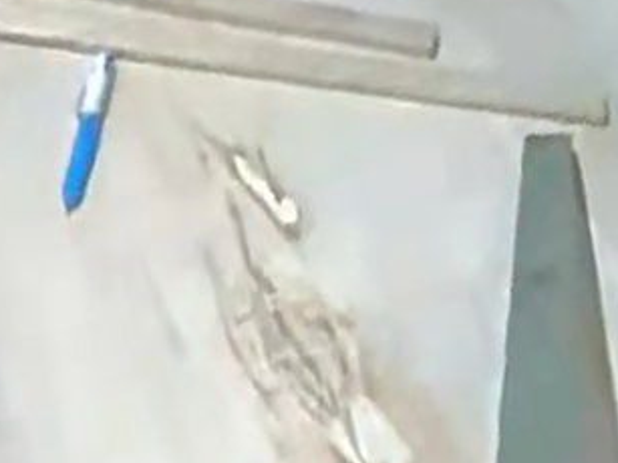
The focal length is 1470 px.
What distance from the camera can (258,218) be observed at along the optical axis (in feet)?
2.85

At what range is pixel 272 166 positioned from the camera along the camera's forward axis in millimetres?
899

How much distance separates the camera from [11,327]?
848 millimetres

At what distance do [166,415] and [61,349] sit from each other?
0.09 meters

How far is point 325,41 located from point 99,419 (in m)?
0.33

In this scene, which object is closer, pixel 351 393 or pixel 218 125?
pixel 351 393

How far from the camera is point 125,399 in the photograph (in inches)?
30.94

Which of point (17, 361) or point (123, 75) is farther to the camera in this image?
point (123, 75)

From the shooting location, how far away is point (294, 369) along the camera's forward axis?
78.0 centimetres

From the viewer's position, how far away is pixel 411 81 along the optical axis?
96.4 centimetres

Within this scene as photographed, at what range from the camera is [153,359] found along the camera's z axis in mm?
788

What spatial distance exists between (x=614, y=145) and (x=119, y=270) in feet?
1.05

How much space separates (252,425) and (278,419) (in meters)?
0.01

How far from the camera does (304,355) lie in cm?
78.9

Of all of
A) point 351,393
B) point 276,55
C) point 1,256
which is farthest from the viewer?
point 276,55

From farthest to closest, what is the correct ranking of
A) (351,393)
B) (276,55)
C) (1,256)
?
(276,55) > (1,256) > (351,393)

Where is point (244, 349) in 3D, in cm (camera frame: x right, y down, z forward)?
(-3.4, 6.3, 78.2)

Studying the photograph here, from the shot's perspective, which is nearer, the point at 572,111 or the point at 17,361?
the point at 17,361

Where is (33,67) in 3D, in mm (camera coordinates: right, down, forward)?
(-179, -106, 960)

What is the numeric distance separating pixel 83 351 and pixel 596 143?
34.4 cm

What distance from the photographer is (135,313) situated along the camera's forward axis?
2.664ft

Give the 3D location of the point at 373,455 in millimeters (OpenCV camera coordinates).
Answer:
(32, 113, 738)

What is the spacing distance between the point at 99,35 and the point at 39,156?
4.37 inches
